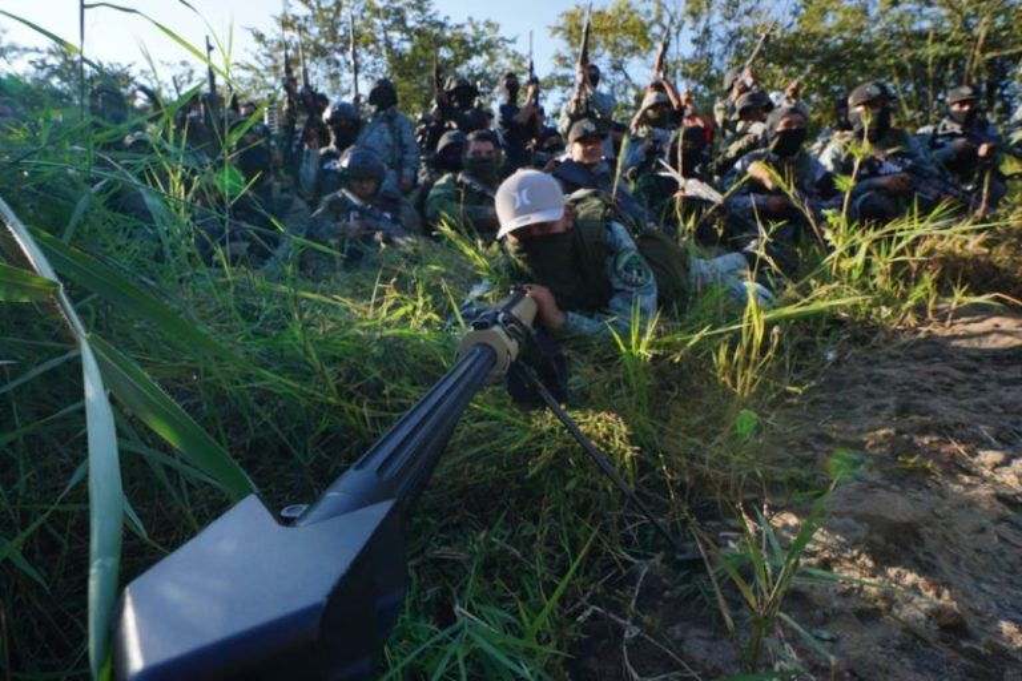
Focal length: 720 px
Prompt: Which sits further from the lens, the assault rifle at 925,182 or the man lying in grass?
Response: The assault rifle.

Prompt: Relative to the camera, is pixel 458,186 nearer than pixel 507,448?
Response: No.

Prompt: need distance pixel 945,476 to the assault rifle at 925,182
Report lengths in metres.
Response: Somewhere around 2.85 m.

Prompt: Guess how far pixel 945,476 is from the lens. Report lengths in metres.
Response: Around 1.62 m.

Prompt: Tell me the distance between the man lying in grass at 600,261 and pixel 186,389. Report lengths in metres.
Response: Somewhere around 1.47 m.

